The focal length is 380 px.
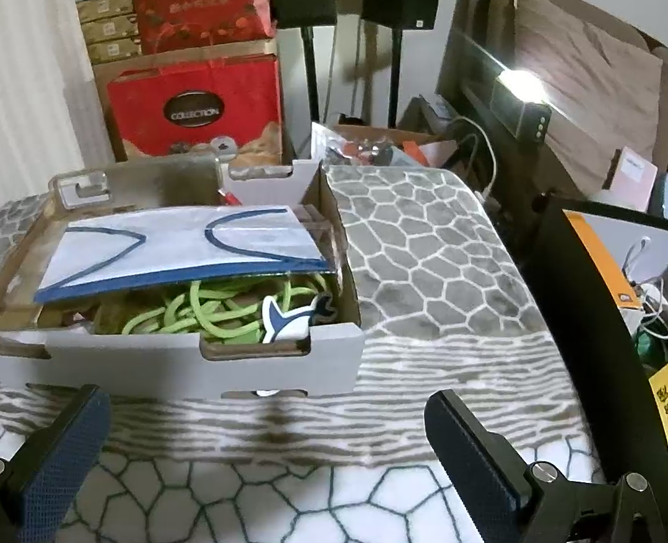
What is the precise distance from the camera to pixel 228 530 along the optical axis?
0.509ft

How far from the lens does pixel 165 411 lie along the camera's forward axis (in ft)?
0.667

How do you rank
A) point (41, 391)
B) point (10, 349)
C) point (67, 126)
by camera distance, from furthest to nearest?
1. point (67, 126)
2. point (41, 391)
3. point (10, 349)

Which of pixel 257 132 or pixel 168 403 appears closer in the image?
pixel 168 403

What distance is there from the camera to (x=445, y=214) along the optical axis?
371mm

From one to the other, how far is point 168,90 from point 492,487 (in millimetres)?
725

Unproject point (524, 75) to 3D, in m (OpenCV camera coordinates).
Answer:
(0.369, -0.354, 0.578)

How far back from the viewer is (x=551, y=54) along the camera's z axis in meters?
0.696

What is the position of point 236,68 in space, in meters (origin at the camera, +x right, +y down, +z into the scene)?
(-0.159, -0.362, 0.593)

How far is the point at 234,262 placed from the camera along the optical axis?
20.3cm

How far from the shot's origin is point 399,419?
212 millimetres

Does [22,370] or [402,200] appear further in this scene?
[402,200]

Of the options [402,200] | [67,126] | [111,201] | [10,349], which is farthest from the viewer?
[67,126]

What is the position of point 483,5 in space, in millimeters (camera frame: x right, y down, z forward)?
(462, -741, 831)

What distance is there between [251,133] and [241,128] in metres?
0.023

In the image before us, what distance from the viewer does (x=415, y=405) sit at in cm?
22.0

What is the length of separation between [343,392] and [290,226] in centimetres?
11.3

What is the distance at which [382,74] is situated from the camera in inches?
40.98

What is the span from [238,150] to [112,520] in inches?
26.92

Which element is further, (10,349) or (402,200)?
(402,200)

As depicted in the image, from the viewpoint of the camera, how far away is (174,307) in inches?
8.08

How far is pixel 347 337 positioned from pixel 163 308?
10.9 cm

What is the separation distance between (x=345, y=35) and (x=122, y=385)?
1093 mm
